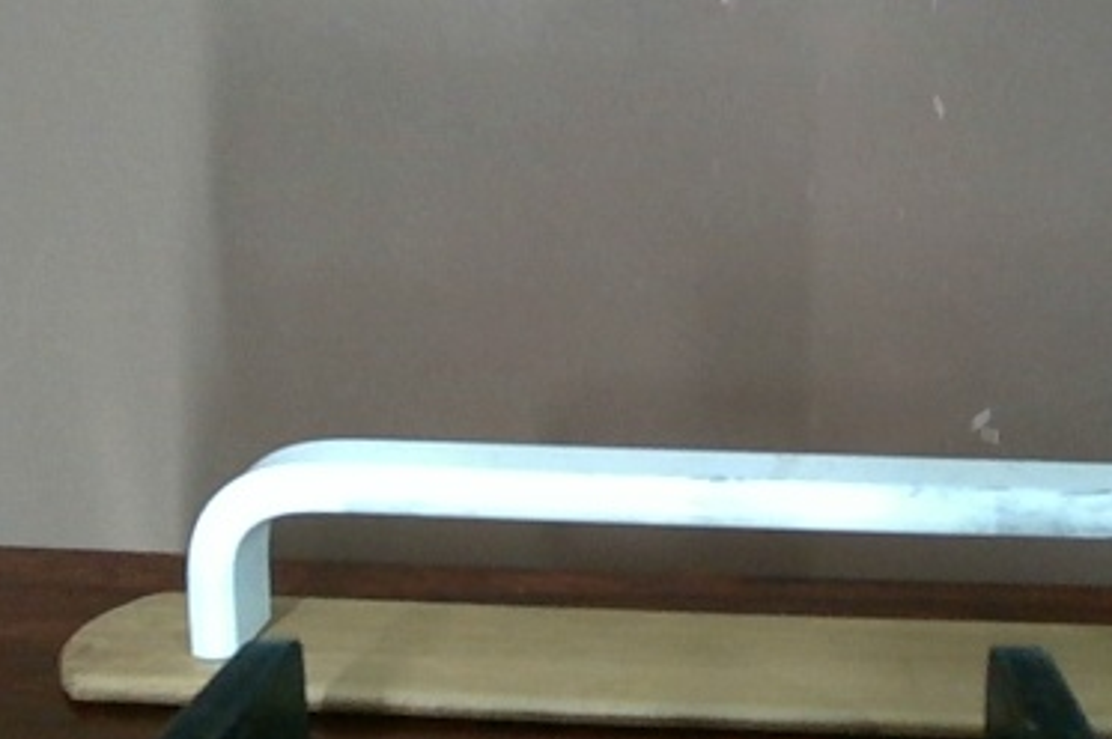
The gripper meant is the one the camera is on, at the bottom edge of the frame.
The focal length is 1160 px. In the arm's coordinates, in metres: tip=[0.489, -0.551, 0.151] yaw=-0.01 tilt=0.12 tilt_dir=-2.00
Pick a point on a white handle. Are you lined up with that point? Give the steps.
White handle: at (755, 496)
Spot straight below the gripper: (710, 383)
Offset right in the picture ≈ 0.015 m
Offset up in the picture ≈ 0.017 m (measured parallel to the ground, though from here the point appears below the landing spot)
Picture right, in the arm's axes = (cos(yaw), sin(yaw)) = (cos(-0.01), sin(-0.01)) = (1.000, -0.010)
Picture up, in the arm's axes = (-sin(yaw), cos(yaw)) = (0.010, 1.000)
Move = offset right × picture right + offset up × picture up = 0.015 × (1.000, -0.010) + 0.017 × (0.010, 1.000) = (0.015, 0.017) m
Goal = tip + move = (0.489, -0.551) + (0.015, 0.017) = (0.504, -0.534) m
Distance to move = √(0.015² + 0.017²) = 0.023 m
Lined up (within 0.02 m)? 0.023 ≥ 0.02, so no
